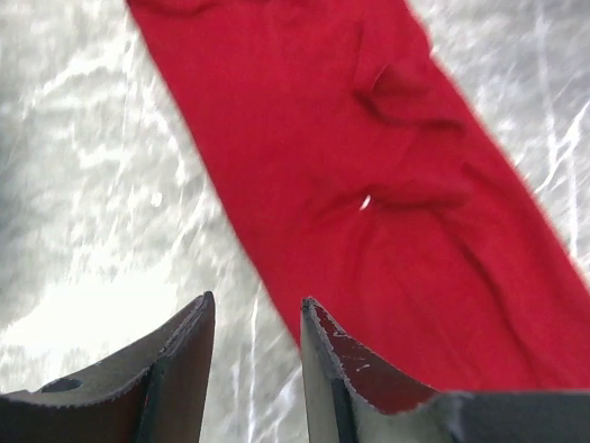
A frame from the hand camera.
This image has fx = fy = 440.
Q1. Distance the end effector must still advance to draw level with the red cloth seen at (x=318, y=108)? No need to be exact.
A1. I'd say 25 centimeters.

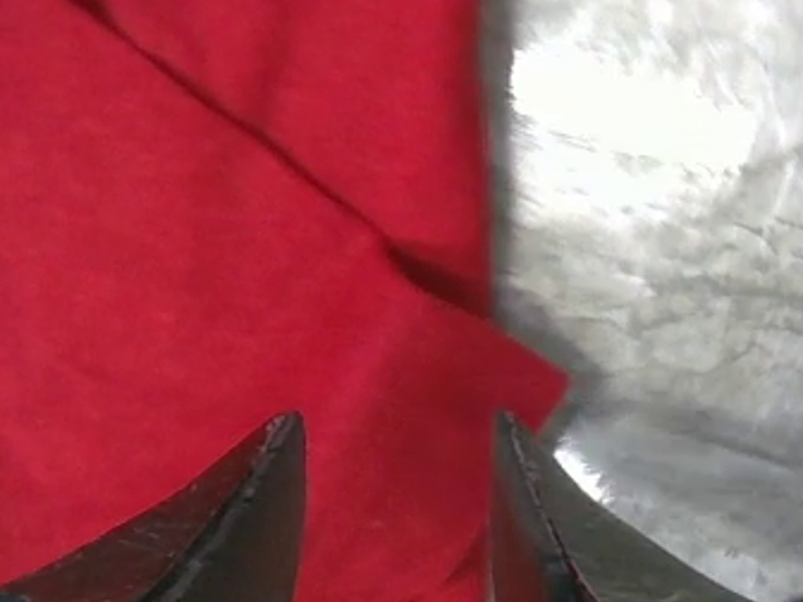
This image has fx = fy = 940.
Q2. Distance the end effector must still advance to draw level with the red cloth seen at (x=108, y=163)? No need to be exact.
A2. I'd say 8 centimeters.

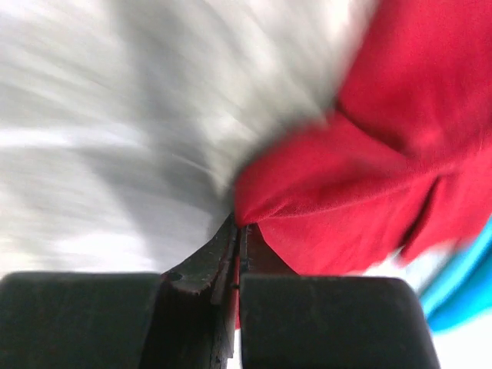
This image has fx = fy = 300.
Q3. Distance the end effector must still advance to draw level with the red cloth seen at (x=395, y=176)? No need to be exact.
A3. I'd say 3 centimeters.

